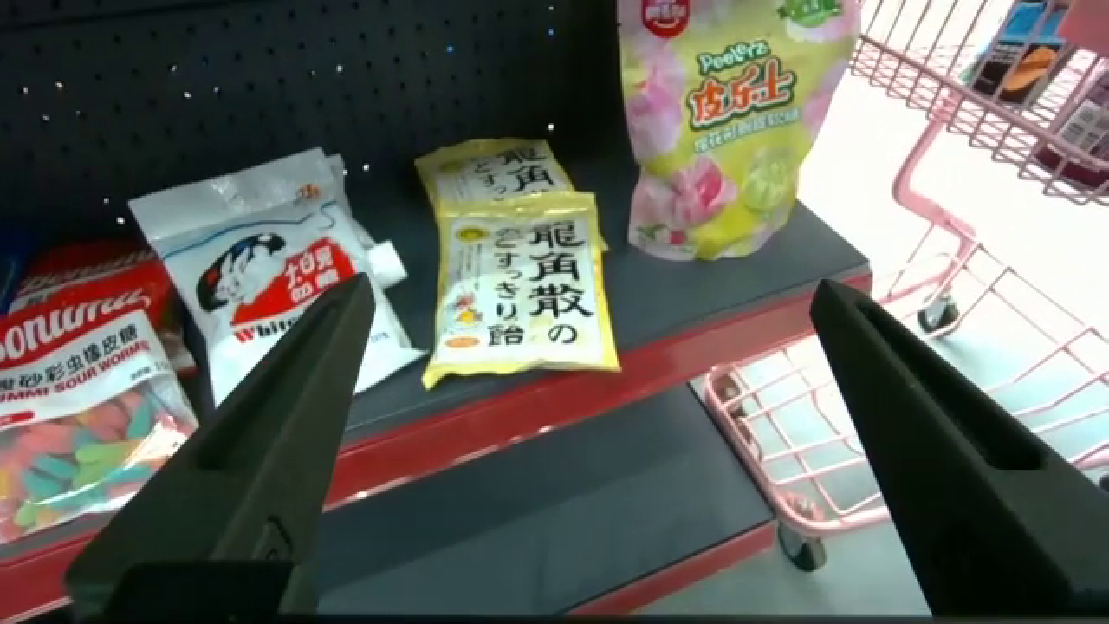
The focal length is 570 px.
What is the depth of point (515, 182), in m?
0.518
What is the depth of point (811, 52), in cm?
39.6
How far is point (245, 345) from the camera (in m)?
0.369
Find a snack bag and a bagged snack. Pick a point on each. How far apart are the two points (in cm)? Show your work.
Snack bag: at (733, 63), depth: about 39.2 cm
Bagged snack: at (522, 309), depth: about 40.2 cm
Difference in the image plane: about 22.5 cm
Depth difference = 40.2 - 39.2 = 1.0 cm
Distance = sqrt(difference in the image plane^2 + depth difference^2) = sqrt(22.5^2 + 1.0^2) = 22.5 cm
